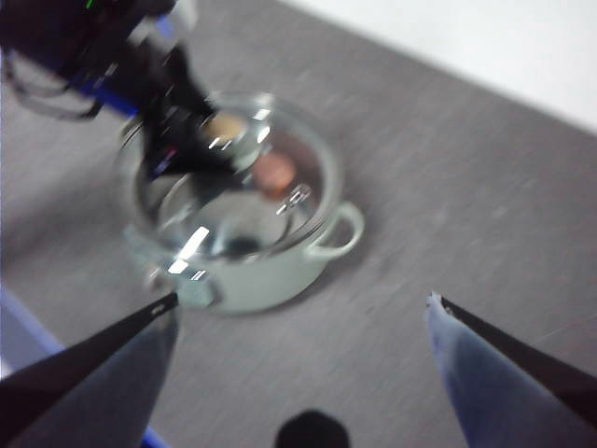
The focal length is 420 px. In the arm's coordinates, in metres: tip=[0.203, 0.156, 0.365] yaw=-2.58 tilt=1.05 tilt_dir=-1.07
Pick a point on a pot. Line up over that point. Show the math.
Pot: at (237, 243)
Spot straight below the gripper: below the picture
Gap right in the picture ≈ -0.052 m
Gap up in the picture ≈ 0.236 m
Picture right, in the arm's axes = (cos(yaw), sin(yaw)) = (cos(-2.58), sin(-2.58)) = (-0.846, -0.533)
Picture up, in the arm's axes = (-sin(yaw), cos(yaw)) = (0.533, -0.846)
Move = gap right × picture right + gap up × picture up = -0.052 × (-0.846, -0.533) + 0.236 × (0.533, -0.846) = (0.170, -0.172) m
Goal = tip + move = (0.203, 0.156) + (0.170, -0.172) = (0.373, -0.016) m
Distance to move = √(0.170² + (-0.172)²) = 0.242 m
Lined up before moving (within 0.02 m)? 0.242 ≥ 0.02, so no
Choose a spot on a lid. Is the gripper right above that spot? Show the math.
Lid: at (256, 212)
Spot straight below the gripper: below the picture
Gap right in the picture ≈ -0.032 m
Gap up in the picture ≈ 0.279 m
Picture right, in the arm's axes = (cos(yaw), sin(yaw)) = (cos(-2.58), sin(-2.58)) = (-0.846, -0.533)
Picture up, in the arm's axes = (-sin(yaw), cos(yaw)) = (0.533, -0.846)
Move = gap right × picture right + gap up × picture up = -0.032 × (-0.846, -0.533) + 0.279 × (0.533, -0.846) = (0.176, -0.219) m
Goal = tip + move = (0.203, 0.156) + (0.176, -0.219) = (0.379, -0.063) m
Distance to move = √(0.176² + (-0.219)²) = 0.281 m
Lined up (within 0.02 m)? 0.281 ≥ 0.02, so no
